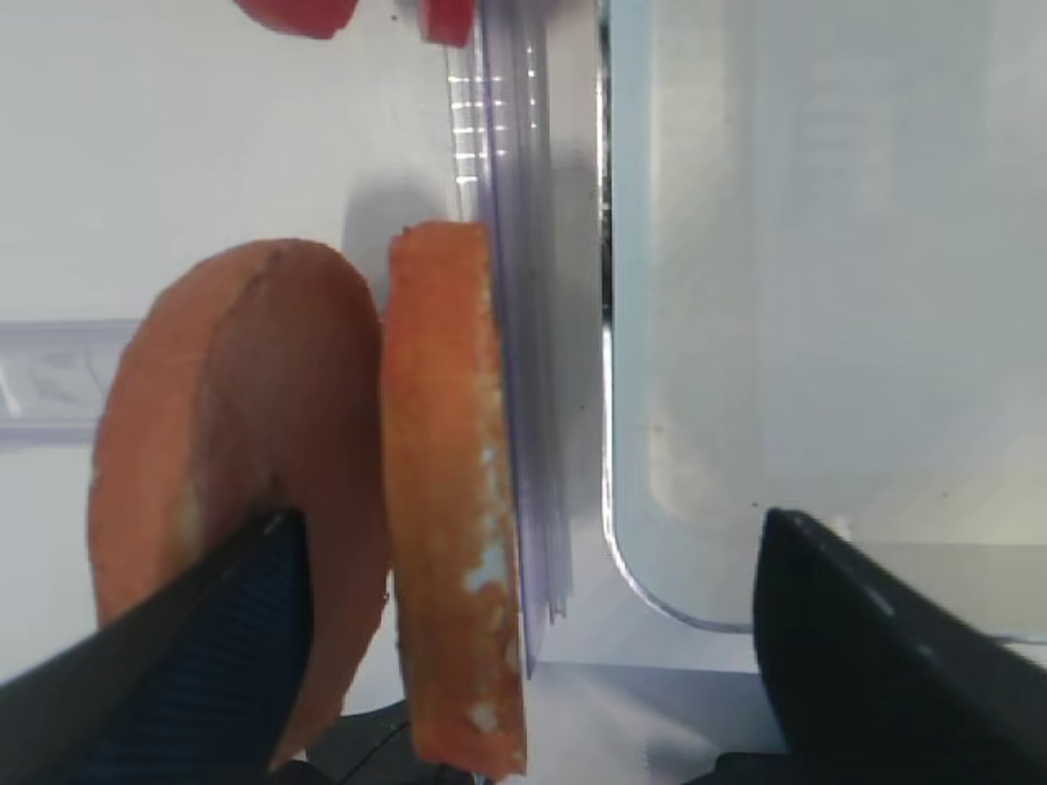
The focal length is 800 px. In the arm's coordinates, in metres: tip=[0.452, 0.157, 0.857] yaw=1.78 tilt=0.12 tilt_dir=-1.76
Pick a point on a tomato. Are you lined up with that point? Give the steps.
Tomato: at (306, 25)
Spot straight below the gripper: (532, 540)
Offset right in the picture ≈ -0.038 m
Offset up in the picture ≈ 0.075 m
Picture right, in the arm's axes = (cos(yaw), sin(yaw)) = (cos(1.78), sin(1.78)) = (-0.208, 0.978)
Picture up, in the arm's axes = (-sin(yaw), cos(yaw)) = (-0.978, -0.208)
Move = offset right · picture right + offset up · picture up = -0.038 · (-0.208, 0.978) + 0.075 · (-0.978, -0.208) = (-0.065, -0.053) m
Goal = tip + move = (0.452, 0.157) + (-0.065, -0.053) = (0.387, 0.104) m
Length of the move = √((-0.065)² + (-0.053)²) = 0.084 m
Lined up (within 0.02 m)? 0.084 ≥ 0.02, so no
